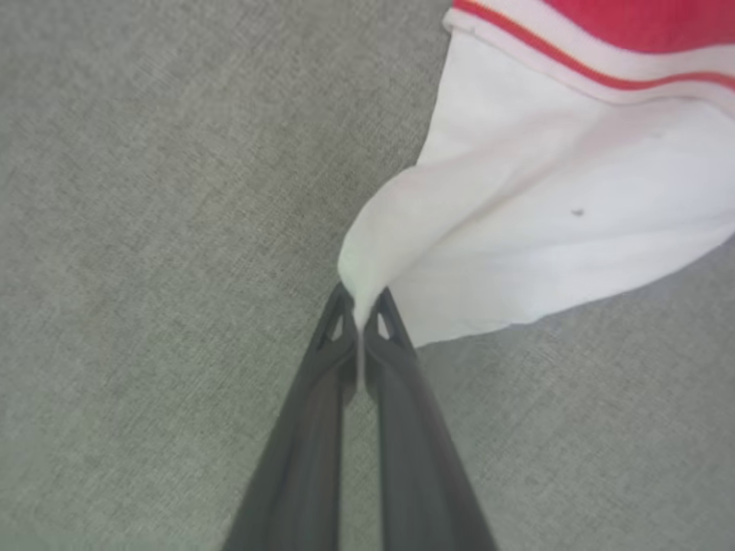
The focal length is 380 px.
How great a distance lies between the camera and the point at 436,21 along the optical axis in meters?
0.121

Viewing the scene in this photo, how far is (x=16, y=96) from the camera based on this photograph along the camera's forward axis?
0.448 ft

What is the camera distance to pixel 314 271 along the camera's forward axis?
0.128m

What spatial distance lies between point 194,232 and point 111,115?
2.09 inches

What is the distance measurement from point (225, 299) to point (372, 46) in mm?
100

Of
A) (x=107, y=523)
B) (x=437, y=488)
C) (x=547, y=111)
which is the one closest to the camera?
(x=437, y=488)

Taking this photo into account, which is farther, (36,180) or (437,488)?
(36,180)

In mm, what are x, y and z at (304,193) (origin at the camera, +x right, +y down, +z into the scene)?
(-21, -28, 127)

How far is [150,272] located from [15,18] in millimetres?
117

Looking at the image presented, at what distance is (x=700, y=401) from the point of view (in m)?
0.129

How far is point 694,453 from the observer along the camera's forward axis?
5.17 inches

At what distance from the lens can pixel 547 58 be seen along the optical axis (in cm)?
11.7

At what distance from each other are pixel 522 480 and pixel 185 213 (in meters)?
0.151

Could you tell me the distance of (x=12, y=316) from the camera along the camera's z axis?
139 millimetres

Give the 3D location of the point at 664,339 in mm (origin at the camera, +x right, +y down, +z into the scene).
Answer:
(104, 22, 126)

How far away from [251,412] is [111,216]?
0.281 ft

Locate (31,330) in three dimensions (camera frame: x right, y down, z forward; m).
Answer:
(-0.125, 0.020, 0.138)

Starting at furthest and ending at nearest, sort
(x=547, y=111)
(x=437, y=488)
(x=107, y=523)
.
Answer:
1. (x=107, y=523)
2. (x=547, y=111)
3. (x=437, y=488)

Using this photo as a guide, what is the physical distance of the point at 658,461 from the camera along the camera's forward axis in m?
0.131

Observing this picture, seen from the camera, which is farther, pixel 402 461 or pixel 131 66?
pixel 131 66

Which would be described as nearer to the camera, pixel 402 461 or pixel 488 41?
pixel 402 461

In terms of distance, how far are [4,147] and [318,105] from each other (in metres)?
0.122

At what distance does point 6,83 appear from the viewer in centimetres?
13.7
